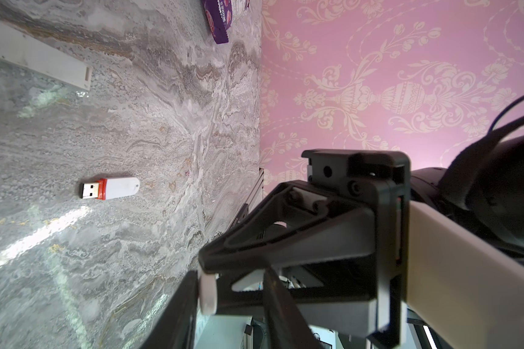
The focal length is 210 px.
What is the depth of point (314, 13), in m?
0.579
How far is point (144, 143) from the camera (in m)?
0.224
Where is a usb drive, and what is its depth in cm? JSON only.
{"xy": [112, 187], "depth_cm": 18.5}
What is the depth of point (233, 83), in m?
0.437
